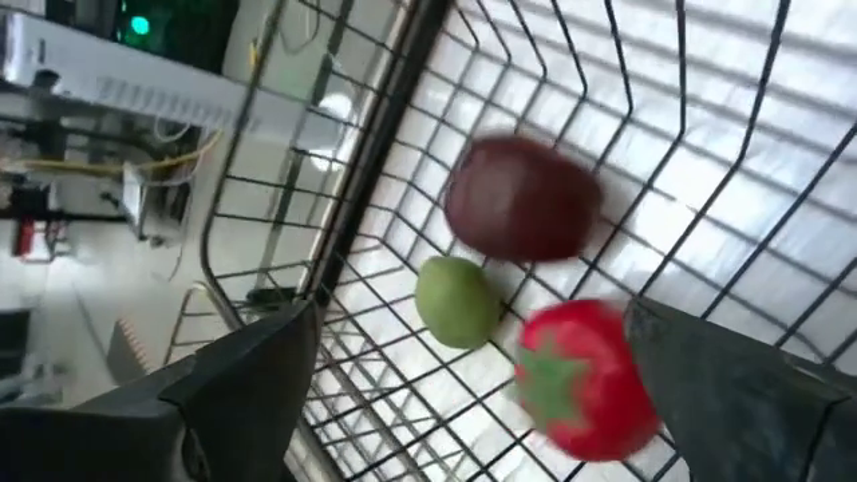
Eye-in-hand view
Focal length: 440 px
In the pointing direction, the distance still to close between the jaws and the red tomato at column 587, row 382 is 4.6 centimetres.
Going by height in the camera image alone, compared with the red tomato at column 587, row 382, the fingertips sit higher.
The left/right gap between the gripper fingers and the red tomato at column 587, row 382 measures 5.1 centimetres to the right.
